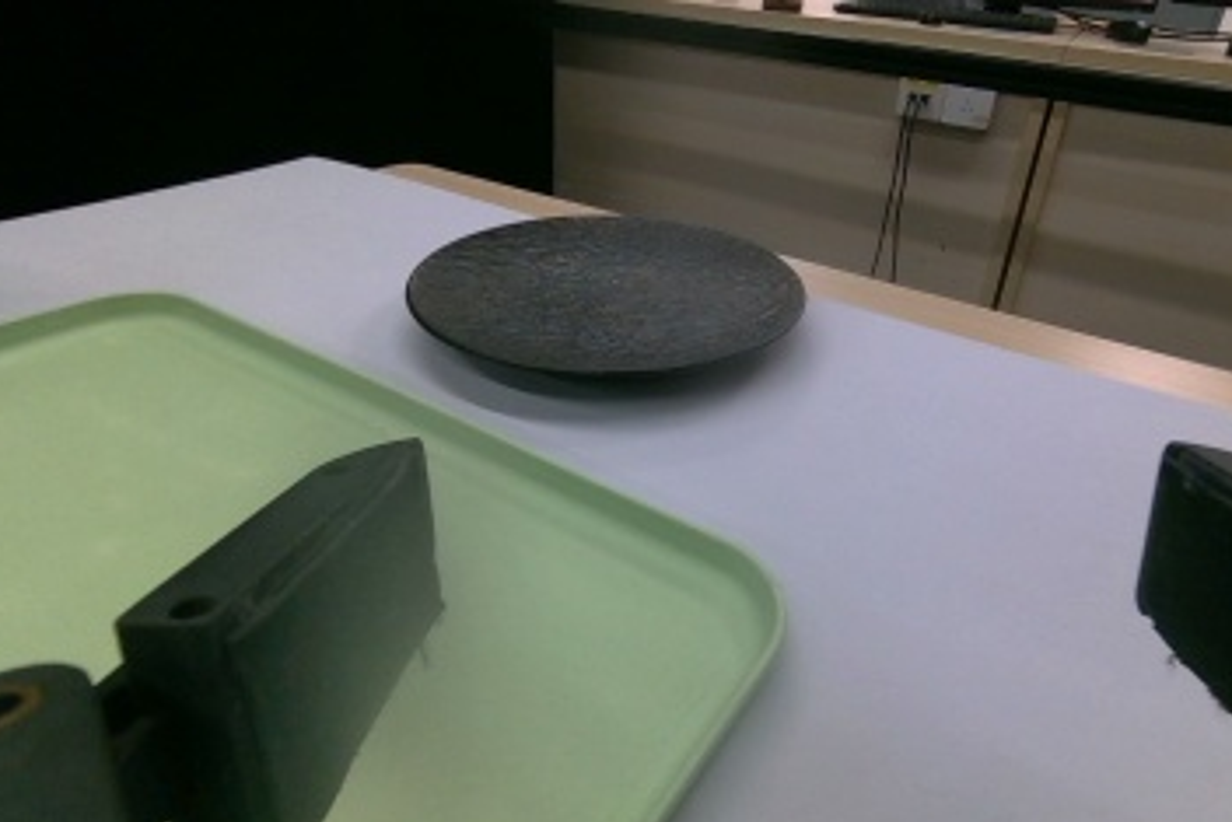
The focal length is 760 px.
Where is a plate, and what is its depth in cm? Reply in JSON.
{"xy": [579, 295], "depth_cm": 43.2}
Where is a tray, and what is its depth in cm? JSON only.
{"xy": [159, 414], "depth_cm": 30.8}
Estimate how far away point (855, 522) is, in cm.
28.6
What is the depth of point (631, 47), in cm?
157.1
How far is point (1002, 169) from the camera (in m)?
1.394
